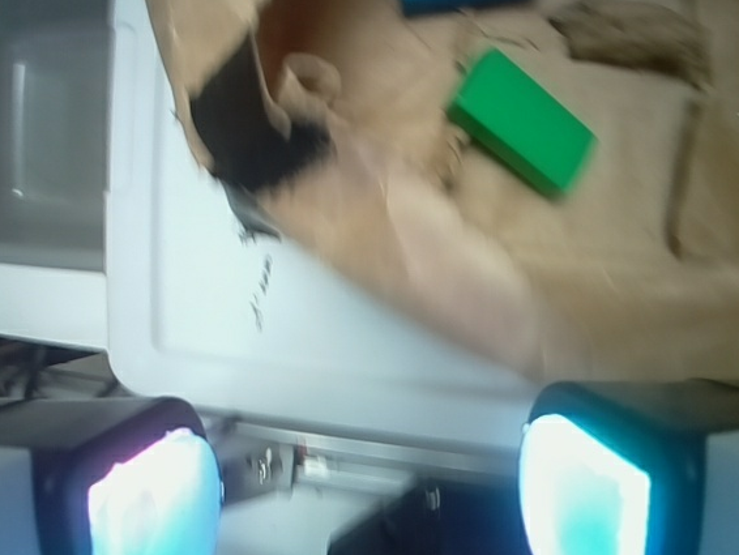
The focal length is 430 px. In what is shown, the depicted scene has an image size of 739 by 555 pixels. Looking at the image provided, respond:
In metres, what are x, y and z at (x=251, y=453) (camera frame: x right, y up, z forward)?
(-0.059, -0.088, 0.211)

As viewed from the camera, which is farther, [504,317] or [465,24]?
[465,24]

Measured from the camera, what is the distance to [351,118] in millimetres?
194

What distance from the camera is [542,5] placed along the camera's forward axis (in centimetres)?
18.4

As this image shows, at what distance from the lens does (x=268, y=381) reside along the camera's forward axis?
21.6cm

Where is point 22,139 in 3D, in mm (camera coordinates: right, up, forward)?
(-261, 104, 296)

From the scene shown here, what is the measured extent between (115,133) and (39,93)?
0.15m

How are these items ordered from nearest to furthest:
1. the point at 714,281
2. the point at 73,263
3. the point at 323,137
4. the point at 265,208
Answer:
the point at 323,137 → the point at 265,208 → the point at 714,281 → the point at 73,263

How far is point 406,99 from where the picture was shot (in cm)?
19.0

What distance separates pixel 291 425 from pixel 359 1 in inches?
8.03

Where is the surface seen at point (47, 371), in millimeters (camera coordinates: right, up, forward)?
(-198, -58, 248)

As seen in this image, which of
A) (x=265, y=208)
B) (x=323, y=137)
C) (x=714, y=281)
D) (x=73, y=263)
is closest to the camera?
(x=323, y=137)

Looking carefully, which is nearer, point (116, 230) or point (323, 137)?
point (323, 137)

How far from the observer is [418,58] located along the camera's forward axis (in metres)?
0.19

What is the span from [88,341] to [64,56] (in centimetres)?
20.3

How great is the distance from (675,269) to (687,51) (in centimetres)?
9.2

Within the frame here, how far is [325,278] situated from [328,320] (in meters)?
0.02

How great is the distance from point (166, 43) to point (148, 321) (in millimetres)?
161

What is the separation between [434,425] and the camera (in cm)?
20.9

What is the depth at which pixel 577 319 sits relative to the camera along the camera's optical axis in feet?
0.62

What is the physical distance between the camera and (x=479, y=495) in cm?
19.8

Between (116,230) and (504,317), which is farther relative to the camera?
(116,230)

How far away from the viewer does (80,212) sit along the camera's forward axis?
0.947 feet
